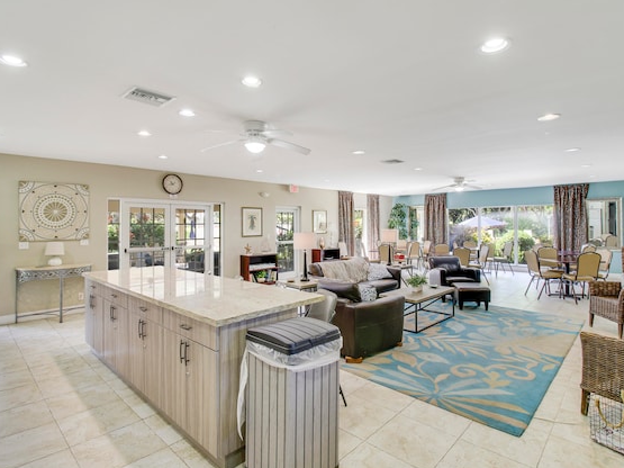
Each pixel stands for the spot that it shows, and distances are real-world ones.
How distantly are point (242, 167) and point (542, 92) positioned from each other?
460cm

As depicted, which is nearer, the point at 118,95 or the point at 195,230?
the point at 118,95

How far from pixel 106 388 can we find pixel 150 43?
2.80 meters

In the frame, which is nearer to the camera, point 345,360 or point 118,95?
point 118,95

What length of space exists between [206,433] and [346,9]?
2.44m

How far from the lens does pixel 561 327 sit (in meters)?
4.83

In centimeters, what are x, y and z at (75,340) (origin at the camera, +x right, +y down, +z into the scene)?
(-292, 132, 433)

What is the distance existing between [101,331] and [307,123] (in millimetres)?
2926

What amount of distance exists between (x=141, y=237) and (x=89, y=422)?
436 centimetres

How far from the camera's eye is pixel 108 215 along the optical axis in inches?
235

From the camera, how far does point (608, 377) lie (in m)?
2.44

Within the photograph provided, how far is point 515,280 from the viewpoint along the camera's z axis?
8797 mm

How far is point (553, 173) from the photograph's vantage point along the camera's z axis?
734 centimetres

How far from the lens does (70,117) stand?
3.33 metres

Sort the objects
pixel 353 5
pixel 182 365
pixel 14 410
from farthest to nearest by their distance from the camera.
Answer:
pixel 14 410 > pixel 182 365 > pixel 353 5

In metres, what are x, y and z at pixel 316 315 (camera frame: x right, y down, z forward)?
(0.04, 0.67, 2.90)

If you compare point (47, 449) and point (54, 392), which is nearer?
point (47, 449)

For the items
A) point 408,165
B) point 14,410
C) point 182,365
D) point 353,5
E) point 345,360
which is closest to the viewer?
point 353,5

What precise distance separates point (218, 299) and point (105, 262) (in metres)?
4.48

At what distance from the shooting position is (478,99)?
2909 mm

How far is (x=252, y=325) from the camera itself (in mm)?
2120

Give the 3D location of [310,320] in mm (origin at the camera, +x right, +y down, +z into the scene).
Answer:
(-8, 525, 2140)

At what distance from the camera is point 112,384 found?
10.3 feet
